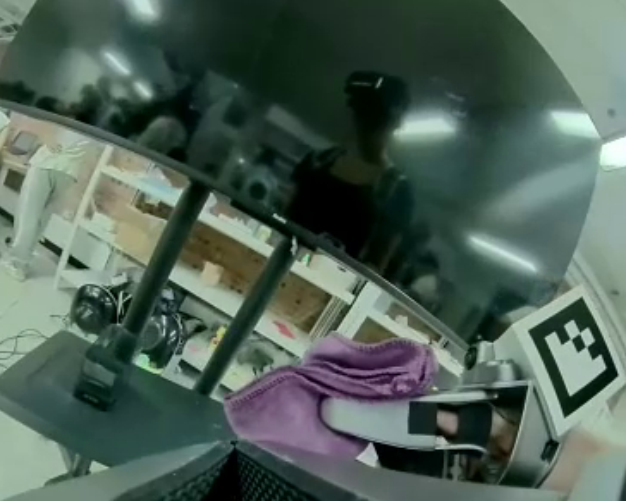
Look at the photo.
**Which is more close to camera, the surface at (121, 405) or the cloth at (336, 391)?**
The cloth at (336, 391) is closest.

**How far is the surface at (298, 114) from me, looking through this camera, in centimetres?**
About 38.9cm.

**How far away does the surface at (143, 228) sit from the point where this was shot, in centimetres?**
It's about 134.5cm away.

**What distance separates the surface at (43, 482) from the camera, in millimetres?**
It's 298mm away.

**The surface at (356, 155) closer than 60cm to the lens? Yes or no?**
Yes.

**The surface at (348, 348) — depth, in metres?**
0.163m from the camera.

